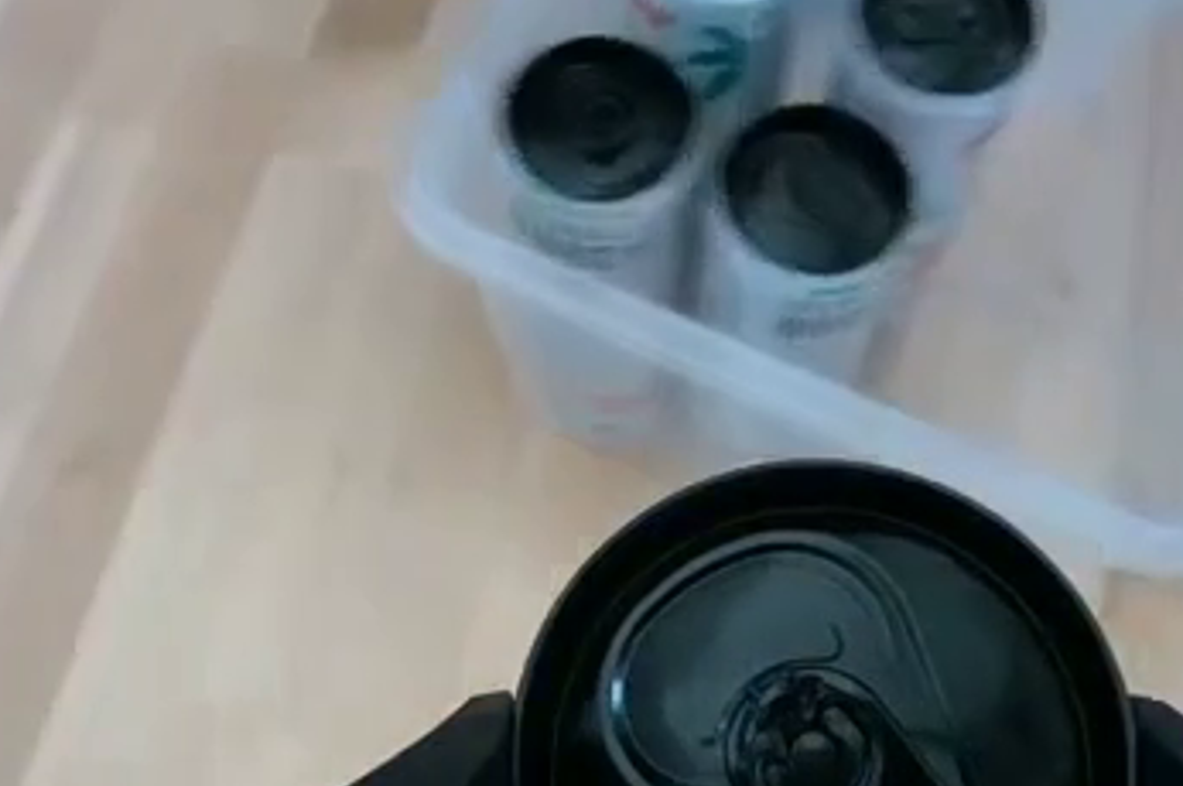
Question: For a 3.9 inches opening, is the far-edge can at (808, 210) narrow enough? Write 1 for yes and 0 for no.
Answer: 1

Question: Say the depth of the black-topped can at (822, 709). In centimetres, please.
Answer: Depth: 10.0 centimetres.

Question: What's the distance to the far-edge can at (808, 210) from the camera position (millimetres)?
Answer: It's 299 millimetres away.

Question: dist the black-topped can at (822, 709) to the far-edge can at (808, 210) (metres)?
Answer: The distance is about 0.227 metres.

